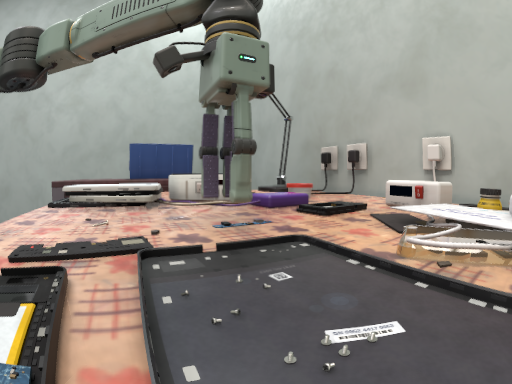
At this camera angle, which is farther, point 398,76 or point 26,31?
point 398,76

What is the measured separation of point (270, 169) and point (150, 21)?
3.406 ft

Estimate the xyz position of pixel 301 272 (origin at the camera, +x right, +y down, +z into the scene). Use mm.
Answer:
(24, 43, 130)

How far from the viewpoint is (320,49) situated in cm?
88.7

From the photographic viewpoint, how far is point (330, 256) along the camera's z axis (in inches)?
6.15

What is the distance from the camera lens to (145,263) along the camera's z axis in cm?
13.6

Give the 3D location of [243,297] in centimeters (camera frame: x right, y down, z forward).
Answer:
(-0.5, 4.5, 10.2)

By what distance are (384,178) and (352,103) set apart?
0.915ft

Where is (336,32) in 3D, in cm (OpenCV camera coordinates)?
(30.5, -60.4, 79.8)

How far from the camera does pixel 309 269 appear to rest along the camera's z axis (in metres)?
0.135

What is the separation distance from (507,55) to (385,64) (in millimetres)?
381

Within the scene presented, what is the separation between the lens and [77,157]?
144.5 centimetres

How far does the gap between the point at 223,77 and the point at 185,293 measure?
18.4 cm

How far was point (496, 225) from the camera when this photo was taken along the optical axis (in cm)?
13.3

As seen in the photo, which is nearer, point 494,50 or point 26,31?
point 26,31

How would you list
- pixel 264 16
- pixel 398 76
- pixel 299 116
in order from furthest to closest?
pixel 264 16
pixel 299 116
pixel 398 76

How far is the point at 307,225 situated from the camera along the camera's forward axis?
268 mm

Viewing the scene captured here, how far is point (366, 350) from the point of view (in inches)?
2.40

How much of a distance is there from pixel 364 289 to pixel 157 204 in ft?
1.359

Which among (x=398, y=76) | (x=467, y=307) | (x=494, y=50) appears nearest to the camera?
(x=467, y=307)

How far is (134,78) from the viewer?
1.587 m

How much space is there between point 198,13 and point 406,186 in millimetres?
405

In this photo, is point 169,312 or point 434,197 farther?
point 434,197
